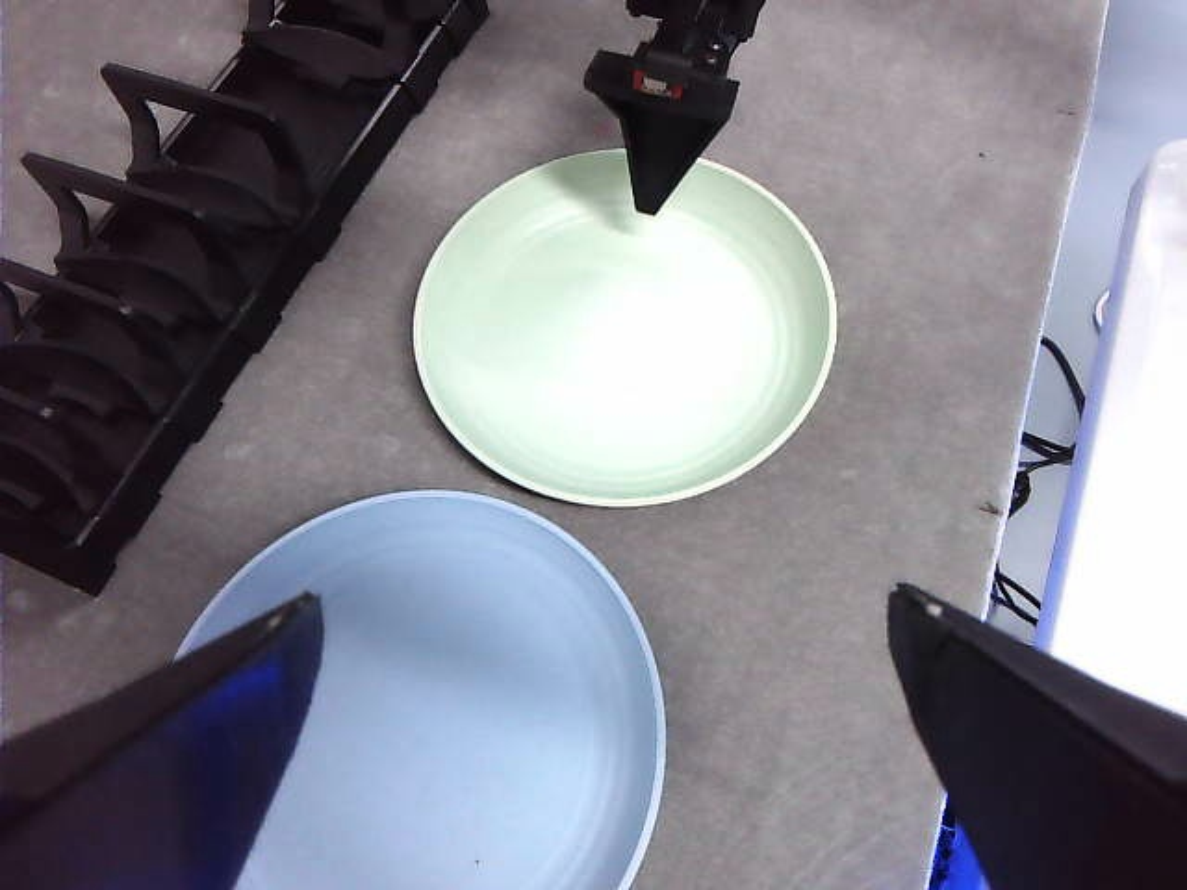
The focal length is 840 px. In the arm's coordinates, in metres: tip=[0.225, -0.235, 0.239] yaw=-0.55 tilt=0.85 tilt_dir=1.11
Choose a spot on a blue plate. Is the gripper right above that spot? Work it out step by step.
Blue plate: pixel (444, 703)
Spot straight below the gripper: (666, 775)
Offset right in the picture ≈ -0.090 m
Offset up in the picture ≈ 0.030 m
Picture right, in the arm's axes = (cos(yaw), sin(yaw)) = (cos(-0.55), sin(-0.55)) = (0.853, -0.523)
Picture up, in the arm's axes = (-sin(yaw), cos(yaw)) = (0.523, 0.853)
Move = offset right * picture right + offset up * picture up = -0.090 * (0.853, -0.523) + 0.030 * (0.523, 0.853) = (-0.061, 0.073) m
Goal = tip + move = (0.225, -0.235) + (-0.061, 0.073) = (0.164, -0.162) m
Distance to move = sqrt((-0.061)^2 + 0.073^2) = 0.095 m
Lined up (within 0.02 m)? 0.095 >= 0.02, so no
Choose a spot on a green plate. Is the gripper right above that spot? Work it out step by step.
Green plate: pixel (620, 343)
Spot straight below the gripper: (666, 775)
Offset right in the picture ≈ -0.016 m
Offset up in the picture ≈ 0.202 m
Picture right, in the arm's axes = (cos(yaw), sin(yaw)) = (cos(-0.55), sin(-0.55)) = (0.853, -0.523)
Picture up, in the arm's axes = (-sin(yaw), cos(yaw)) = (0.523, 0.853)
Move = offset right * picture right + offset up * picture up = -0.016 * (0.853, -0.523) + 0.202 * (0.523, 0.853) = (0.092, 0.181) m
Goal = tip + move = (0.225, -0.235) + (0.092, 0.181) = (0.317, -0.054) m
Distance to move = sqrt(0.092^2 + 0.181^2) = 0.203 m
Lined up (within 0.02 m)? 0.203 >= 0.02, so no
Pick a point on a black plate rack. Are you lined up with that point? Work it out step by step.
Black plate rack: pixel (165, 280)
Spot straight below the gripper: (666, 775)
Offset right in the picture ≈ -0.238 m
Offset up in the picture ≈ 0.232 m
Picture right, in the arm's axes = (cos(yaw), sin(yaw)) = (cos(-0.55), sin(-0.55)) = (0.853, -0.523)
Picture up, in the arm's axes = (-sin(yaw), cos(yaw)) = (0.523, 0.853)
Move = offset right * picture right + offset up * picture up = -0.238 * (0.853, -0.523) + 0.232 * (0.523, 0.853) = (-0.082, 0.322) m
Goal = tip + move = (0.225, -0.235) + (-0.082, 0.322) = (0.143, 0.087) m
Distance to move = sqrt((-0.082)^2 + 0.322^2) = 0.332 m
Lined up (within 0.02 m)? 0.332 >= 0.02, so no
